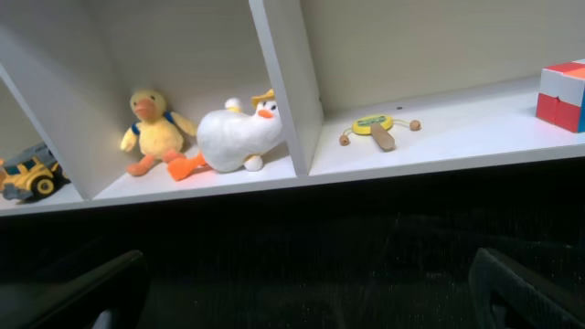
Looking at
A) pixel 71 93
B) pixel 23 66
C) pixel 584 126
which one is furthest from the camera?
pixel 71 93

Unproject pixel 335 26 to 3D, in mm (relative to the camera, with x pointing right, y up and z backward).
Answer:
(63, 201, -428)

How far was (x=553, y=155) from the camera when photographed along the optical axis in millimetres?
264

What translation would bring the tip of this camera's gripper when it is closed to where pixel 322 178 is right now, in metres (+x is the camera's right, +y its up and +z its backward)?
(0.033, 0.022, -0.221)

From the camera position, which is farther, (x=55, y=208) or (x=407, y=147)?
(x=55, y=208)

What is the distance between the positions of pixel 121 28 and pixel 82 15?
0.049 metres

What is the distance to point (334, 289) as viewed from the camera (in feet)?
0.969

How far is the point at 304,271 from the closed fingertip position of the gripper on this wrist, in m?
0.240

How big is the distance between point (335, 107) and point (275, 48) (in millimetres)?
235

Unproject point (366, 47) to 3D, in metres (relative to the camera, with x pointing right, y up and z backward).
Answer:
(0.110, 0.174, -0.436)

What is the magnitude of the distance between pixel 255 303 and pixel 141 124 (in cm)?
32.5

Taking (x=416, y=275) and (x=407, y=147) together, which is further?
(x=407, y=147)

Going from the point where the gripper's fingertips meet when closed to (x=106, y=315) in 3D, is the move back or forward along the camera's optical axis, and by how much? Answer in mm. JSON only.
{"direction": "back", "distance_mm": 30}

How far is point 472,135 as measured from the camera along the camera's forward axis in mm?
314

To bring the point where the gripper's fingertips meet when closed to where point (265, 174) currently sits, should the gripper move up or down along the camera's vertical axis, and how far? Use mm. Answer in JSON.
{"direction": "up", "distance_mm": 27}

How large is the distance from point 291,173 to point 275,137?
0.047m

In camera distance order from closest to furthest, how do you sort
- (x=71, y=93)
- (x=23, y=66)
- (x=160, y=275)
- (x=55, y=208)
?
(x=160, y=275) < (x=23, y=66) < (x=71, y=93) < (x=55, y=208)

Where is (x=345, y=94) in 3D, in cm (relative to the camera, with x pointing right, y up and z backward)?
(8.7, 11.6, -47.6)

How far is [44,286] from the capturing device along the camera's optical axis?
417 millimetres

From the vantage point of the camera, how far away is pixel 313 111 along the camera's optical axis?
0.398 metres

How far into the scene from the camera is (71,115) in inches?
15.88

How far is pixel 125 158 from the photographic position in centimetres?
47.9

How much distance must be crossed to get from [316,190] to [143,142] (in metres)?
0.275

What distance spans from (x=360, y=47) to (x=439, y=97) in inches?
5.29

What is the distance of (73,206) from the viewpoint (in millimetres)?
427

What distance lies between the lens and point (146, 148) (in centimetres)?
46.0

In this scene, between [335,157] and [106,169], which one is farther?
[106,169]
